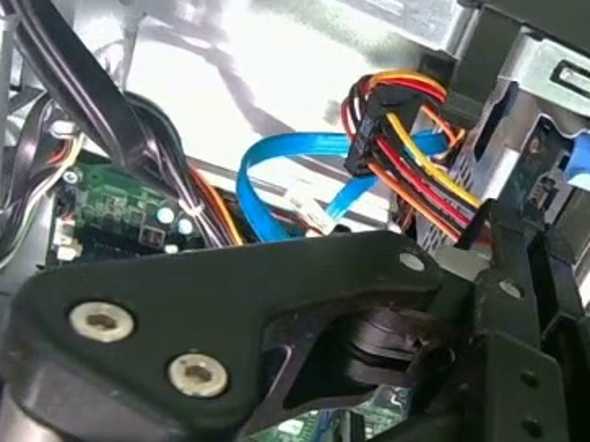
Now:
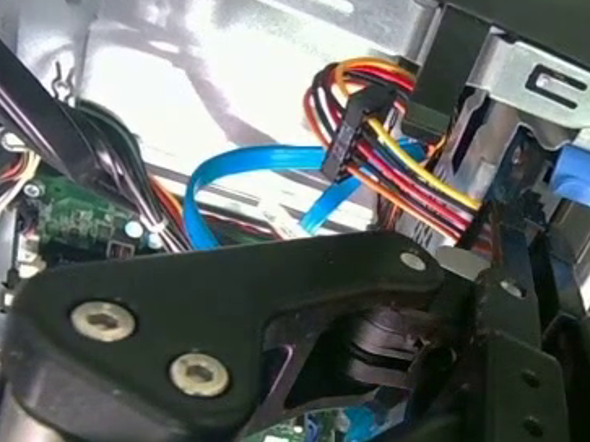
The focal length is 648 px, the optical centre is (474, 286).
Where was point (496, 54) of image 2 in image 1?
[525, 50]
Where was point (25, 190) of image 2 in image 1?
[64, 177]
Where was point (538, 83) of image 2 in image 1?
[562, 76]
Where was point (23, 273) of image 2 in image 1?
[61, 255]
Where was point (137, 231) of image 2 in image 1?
[168, 217]
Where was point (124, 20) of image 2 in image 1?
[161, 18]
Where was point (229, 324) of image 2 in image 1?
on the gripper
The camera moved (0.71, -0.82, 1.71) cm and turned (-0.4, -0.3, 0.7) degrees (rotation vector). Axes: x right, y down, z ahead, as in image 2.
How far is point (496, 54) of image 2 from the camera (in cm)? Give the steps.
Same point in image 1: (525, 50)
Lens distortion: small
With the camera's turn undone = (525, 50) rotated by (0.4, 0.3, -0.7) degrees = (526, 44)
Shift in x = 526 - 496 = 30 px
Pixels from centre = 526 - 474 = 52 px
Depth = (focal length · move right - pixels from centre · move ahead) / shift = (648 · 0.71 - 52 · 1.71) / 30 = (460.08 - 88.92) / 30 = 371.16 / 30 = 12.4 cm
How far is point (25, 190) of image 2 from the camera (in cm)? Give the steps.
Same point in image 1: (64, 177)
Lens distortion: too large to triangulate
Depth ≈ 27.8 cm
